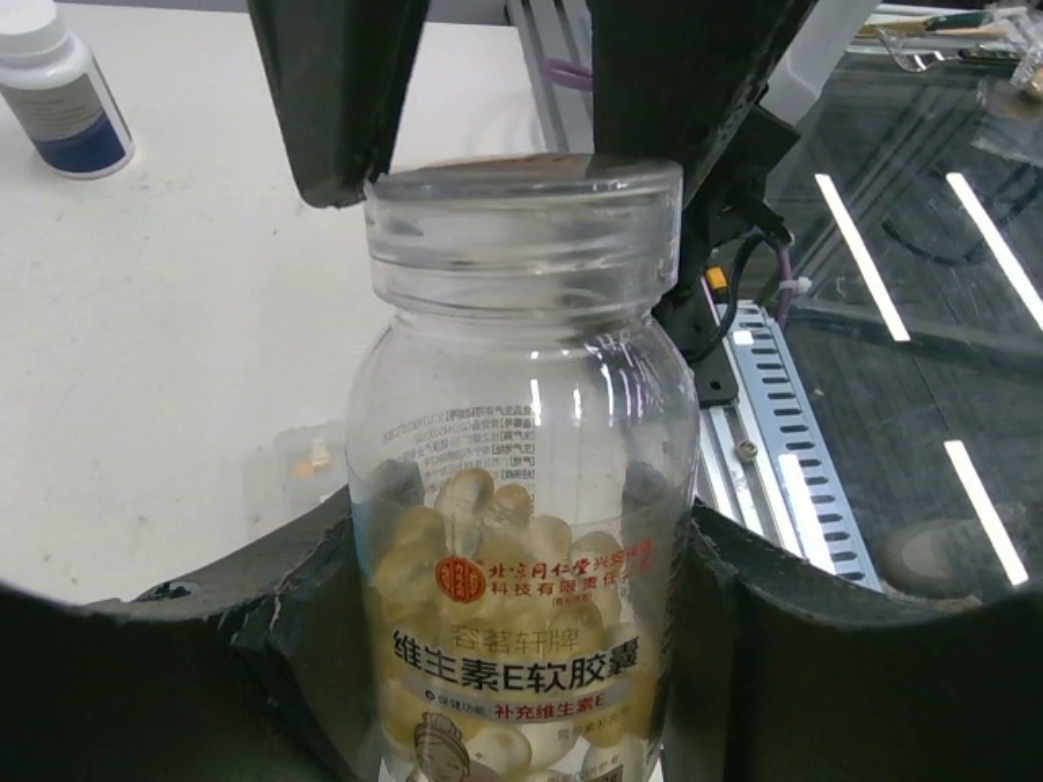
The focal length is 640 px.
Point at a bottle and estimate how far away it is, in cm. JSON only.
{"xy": [523, 411], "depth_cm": 7.6}
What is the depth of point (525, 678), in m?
0.081
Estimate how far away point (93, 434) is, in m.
0.309
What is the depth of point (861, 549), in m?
0.341
